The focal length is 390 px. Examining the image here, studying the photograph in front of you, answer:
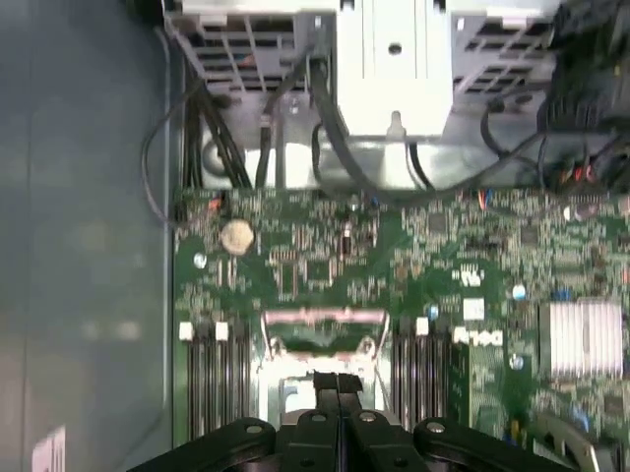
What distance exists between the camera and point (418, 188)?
0.246m

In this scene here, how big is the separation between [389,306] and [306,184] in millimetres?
95

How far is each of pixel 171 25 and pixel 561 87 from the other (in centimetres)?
18.7

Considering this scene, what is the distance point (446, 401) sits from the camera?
0.238 m

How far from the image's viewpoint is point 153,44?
21.7 centimetres

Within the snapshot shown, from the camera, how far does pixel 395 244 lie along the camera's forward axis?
244 mm

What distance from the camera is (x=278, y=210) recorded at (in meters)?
0.244

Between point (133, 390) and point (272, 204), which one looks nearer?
point (133, 390)

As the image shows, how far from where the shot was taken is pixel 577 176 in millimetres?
239

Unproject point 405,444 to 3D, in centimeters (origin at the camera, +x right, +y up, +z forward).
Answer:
(2.1, -4.7, 9.0)

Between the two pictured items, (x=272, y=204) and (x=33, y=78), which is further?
(x=272, y=204)

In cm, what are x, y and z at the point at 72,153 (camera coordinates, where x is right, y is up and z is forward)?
(-9.0, 3.3, 14.4)

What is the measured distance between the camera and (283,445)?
0.323 feet

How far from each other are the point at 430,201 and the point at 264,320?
0.127 m

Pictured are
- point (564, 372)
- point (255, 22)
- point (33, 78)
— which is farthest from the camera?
point (564, 372)

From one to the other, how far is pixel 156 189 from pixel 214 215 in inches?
1.48

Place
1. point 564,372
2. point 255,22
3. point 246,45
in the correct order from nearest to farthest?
point 255,22, point 246,45, point 564,372

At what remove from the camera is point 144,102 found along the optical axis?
205 mm

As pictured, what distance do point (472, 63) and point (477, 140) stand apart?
2.42 inches

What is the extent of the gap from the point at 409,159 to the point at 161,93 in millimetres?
160

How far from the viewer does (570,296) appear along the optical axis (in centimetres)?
24.3

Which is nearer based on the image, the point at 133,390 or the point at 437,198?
the point at 133,390

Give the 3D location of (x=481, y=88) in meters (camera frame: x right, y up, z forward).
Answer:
(0.107, 0.097, 0.246)
